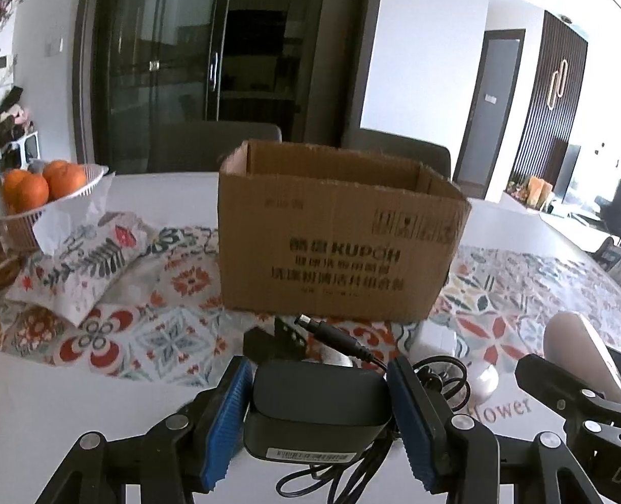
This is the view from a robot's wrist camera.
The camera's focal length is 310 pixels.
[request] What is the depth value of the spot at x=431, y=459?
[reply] 59 mm
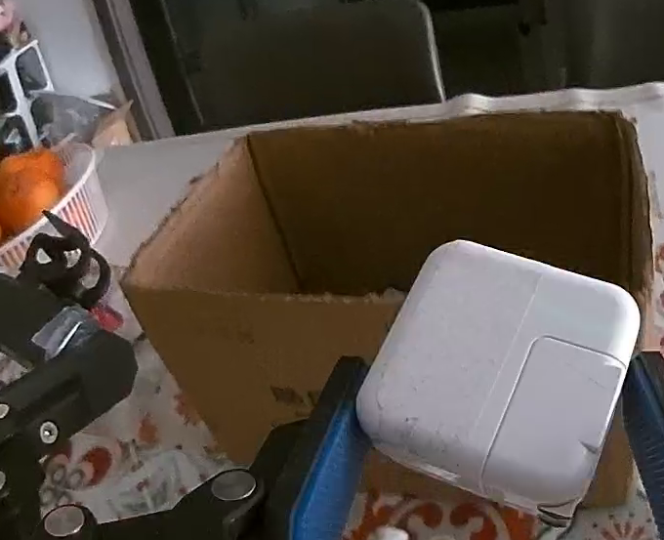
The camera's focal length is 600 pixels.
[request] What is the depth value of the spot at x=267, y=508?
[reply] 80 mm
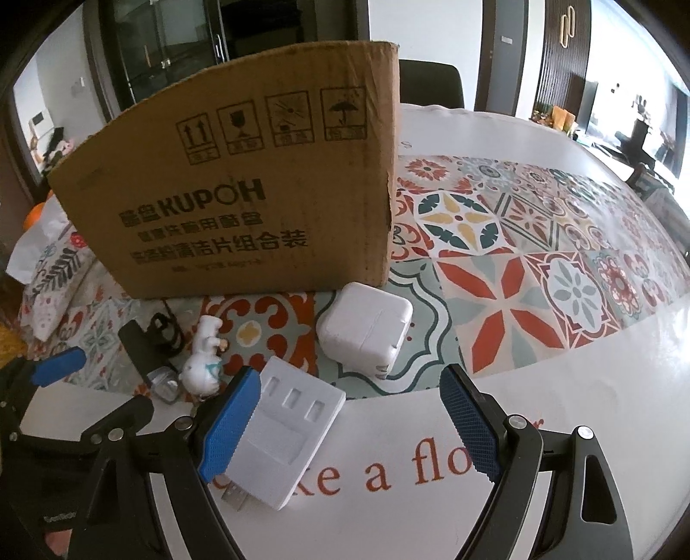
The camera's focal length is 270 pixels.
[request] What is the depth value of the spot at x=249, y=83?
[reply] 72 mm
